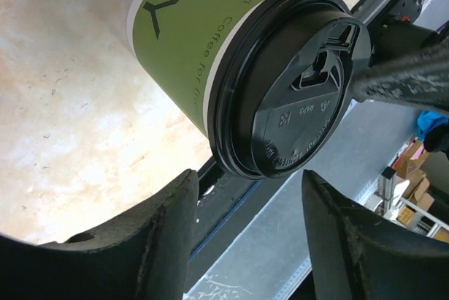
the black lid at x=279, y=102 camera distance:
0.12 metres
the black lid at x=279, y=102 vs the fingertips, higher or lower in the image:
higher
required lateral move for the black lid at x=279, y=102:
right
